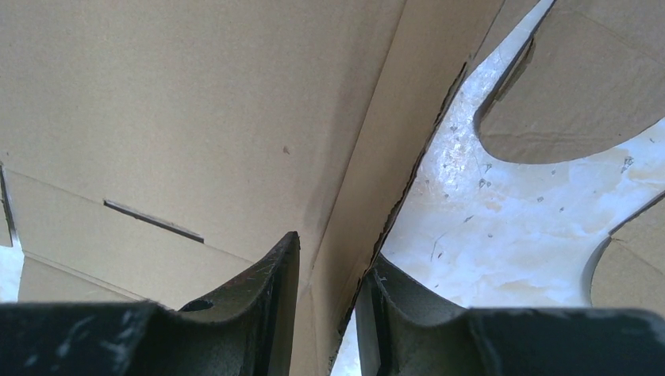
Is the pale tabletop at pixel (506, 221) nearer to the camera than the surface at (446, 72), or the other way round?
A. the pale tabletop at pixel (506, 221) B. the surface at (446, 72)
B. the surface at (446, 72)
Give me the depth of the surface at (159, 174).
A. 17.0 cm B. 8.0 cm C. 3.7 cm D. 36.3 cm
A. 17.0 cm
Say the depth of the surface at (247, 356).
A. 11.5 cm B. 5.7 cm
B. 5.7 cm
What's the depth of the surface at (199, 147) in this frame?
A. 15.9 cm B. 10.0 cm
A. 15.9 cm
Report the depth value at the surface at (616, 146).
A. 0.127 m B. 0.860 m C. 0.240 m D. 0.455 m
A. 0.127 m
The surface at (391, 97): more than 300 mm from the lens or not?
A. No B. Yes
A. No
